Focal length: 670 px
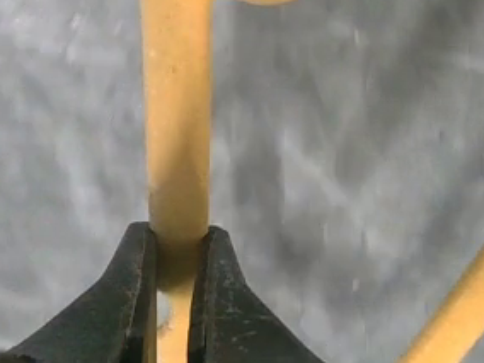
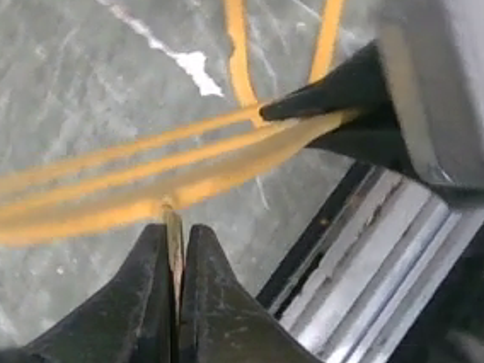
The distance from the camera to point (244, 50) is 42.7 cm.
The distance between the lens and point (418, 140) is 13.7 cm.
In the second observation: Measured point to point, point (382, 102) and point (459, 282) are 32.0 cm apart.
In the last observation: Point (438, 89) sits 12.3 cm from the camera.
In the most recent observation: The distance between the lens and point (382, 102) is 21.7 cm.
